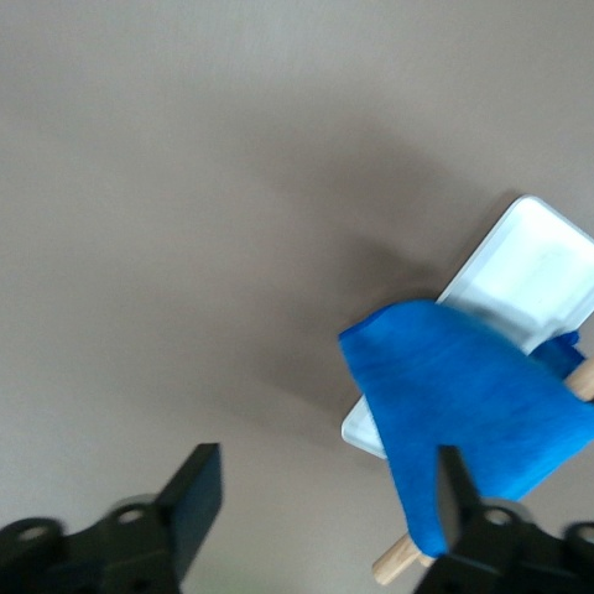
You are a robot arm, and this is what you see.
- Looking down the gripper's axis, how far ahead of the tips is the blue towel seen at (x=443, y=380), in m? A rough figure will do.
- Approx. 0.14 meters.
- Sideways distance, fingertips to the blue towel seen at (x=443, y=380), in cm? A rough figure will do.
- Right by 6 centimeters.
